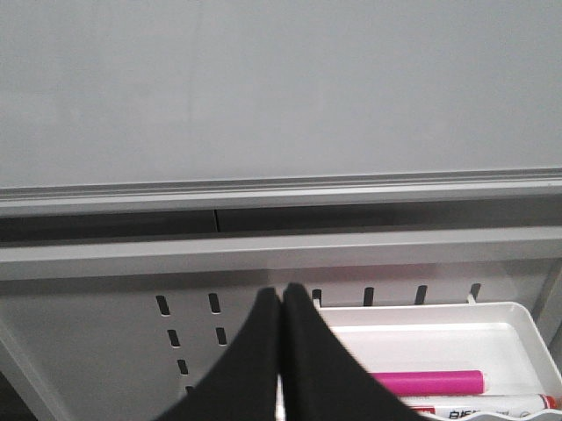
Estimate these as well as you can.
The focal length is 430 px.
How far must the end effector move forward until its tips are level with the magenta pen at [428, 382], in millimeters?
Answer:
approximately 136 mm
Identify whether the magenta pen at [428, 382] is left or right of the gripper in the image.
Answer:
right
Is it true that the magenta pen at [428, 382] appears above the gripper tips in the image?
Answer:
no
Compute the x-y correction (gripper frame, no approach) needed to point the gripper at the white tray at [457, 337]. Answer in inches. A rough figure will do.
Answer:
right by 5 in / down by 6 in
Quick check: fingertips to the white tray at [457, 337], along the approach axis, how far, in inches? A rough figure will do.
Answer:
approximately 7 in
